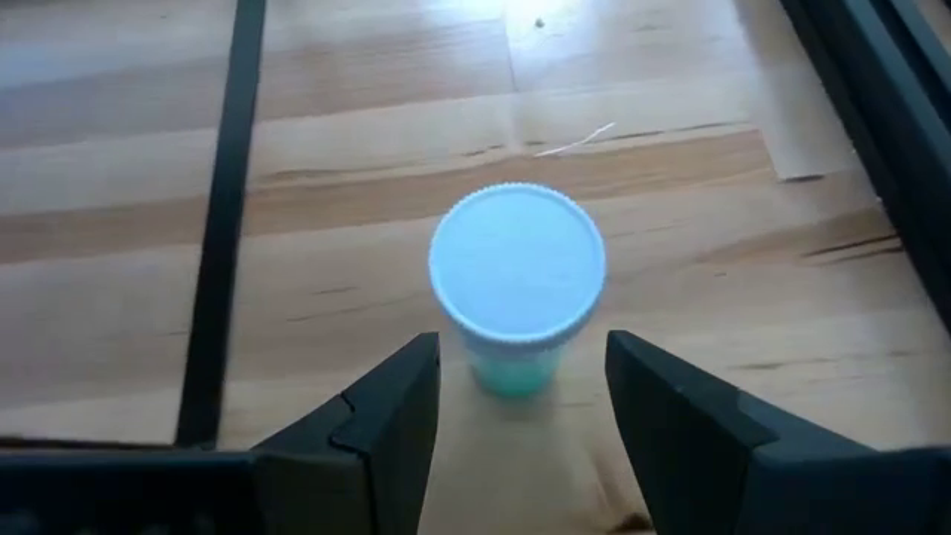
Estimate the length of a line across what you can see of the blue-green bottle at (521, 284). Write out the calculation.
Physical size ≈ 2.8 cm
Edge pixels: (452, 319), (604, 244)
Size in pixels = √((604 - 452)² + (319 - 244)²) = 169 px
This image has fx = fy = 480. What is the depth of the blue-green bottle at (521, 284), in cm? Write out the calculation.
Distance = focal length · physical size / size in pixels = 480 · 2.8 / 169 = 8.0 cm
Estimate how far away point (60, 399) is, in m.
0.131
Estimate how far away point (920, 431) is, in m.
0.117
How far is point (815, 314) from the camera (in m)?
0.130
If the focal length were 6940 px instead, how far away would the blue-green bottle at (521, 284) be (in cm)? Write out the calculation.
Distance = focal length · physical size / size in pixels = 6940 · 2.8 / 169 = 115.0 cm
